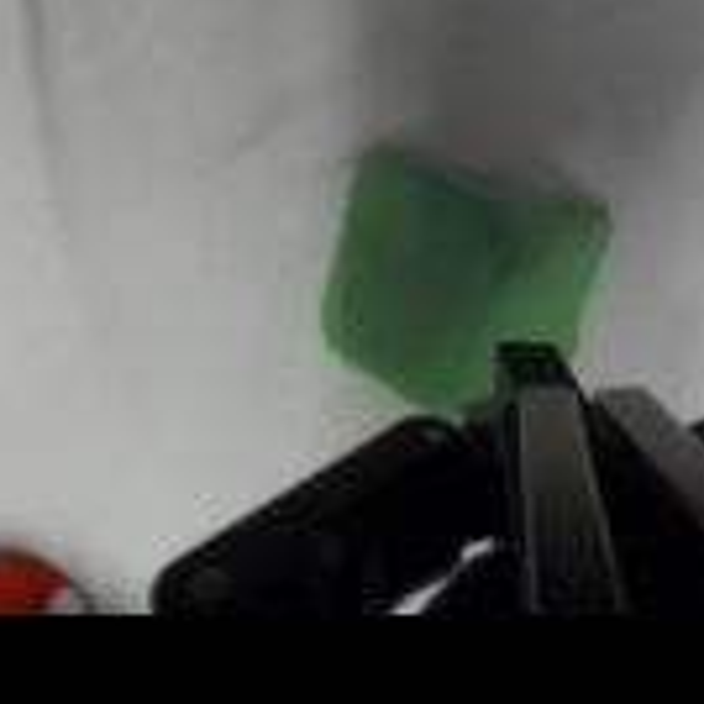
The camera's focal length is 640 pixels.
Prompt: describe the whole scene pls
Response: A wrist camera looks at a pale, slightly creased surface with a green block near the middle. The dark gripper reaches in from the lower right, and a red and white object is partly visible at the lower left. The picture is blurry, with a black strip along the bottom.

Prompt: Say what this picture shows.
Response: A black and grey gripper is next to a green block on a pale surface, with part of a red object at the lower left.

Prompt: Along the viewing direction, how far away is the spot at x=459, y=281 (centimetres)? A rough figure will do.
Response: 20 cm

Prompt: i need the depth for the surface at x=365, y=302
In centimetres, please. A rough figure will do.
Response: 22 cm

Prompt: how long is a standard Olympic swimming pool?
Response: An Olympic swimming pool is 50 metres long.

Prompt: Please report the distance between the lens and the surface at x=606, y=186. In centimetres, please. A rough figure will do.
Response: 23 cm

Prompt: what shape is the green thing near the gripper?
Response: Block-like with rounded corners

